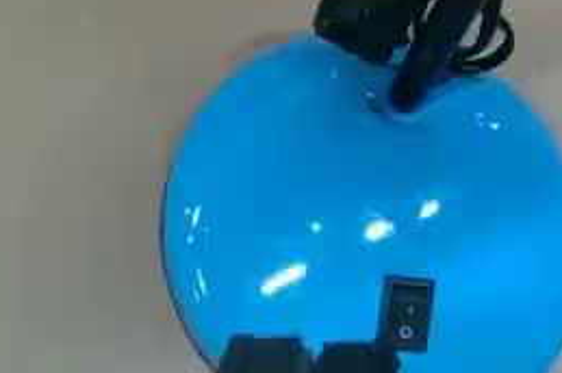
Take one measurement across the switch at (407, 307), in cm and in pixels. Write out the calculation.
True size ≈ 2.0 cm
Endpoints: (403, 350), (410, 279)
Apparent size = √((410 - 403)² + (350 - 279)²) = 71 px
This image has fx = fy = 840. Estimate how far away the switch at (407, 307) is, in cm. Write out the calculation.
Depth = focal length · true size / apparent size = 840 · 2.0 / 71 = 23.7 cm
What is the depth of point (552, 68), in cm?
32.2
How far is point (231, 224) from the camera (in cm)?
26.0
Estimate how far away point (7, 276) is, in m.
0.246
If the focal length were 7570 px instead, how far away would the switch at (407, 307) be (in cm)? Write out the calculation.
Depth = focal length · true size / apparent size = 7570 · 2.0 / 71 = 213.2 cm
